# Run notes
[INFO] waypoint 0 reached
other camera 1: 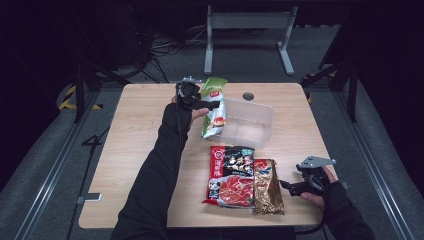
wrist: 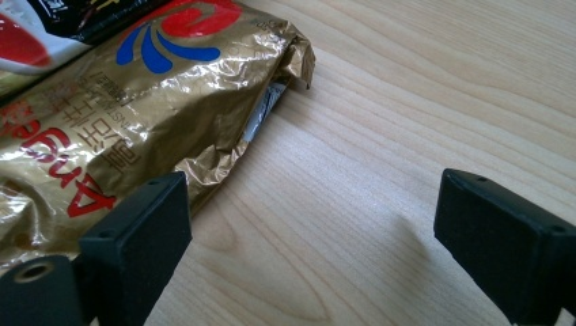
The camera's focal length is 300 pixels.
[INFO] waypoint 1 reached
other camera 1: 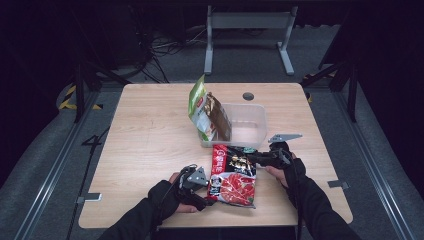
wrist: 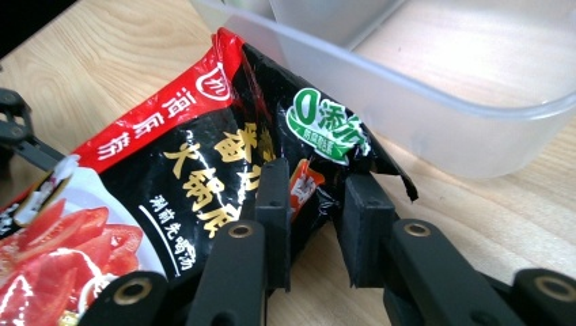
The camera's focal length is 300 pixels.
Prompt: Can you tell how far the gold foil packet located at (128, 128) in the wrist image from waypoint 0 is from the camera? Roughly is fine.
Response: The camera is 10 cm from the gold foil packet located at (128, 128) in the wrist image from waypoint 0.

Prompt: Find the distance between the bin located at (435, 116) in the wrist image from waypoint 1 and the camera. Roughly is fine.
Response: I'd say 10 cm.

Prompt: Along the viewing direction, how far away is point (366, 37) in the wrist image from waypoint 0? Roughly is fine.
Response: Its depth is about 15 cm.

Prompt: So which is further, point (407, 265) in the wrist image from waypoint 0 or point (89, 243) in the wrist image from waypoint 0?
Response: Point (407, 265) in the wrist image from waypoint 0 is the farther one.

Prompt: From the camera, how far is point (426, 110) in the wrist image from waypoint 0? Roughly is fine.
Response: I'd say 13 cm.

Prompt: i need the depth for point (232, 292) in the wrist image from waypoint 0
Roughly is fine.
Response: About 10 cm.

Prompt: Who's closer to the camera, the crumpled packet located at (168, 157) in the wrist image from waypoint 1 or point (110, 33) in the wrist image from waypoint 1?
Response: The crumpled packet located at (168, 157) in the wrist image from waypoint 1 is the nearer one.

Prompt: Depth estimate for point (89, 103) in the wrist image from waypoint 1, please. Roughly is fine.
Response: About 26 cm from the camera.

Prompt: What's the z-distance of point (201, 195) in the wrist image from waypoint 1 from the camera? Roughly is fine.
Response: Roughly 14 cm.

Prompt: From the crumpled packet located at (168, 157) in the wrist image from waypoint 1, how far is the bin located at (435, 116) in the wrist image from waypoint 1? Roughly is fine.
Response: ~12 cm

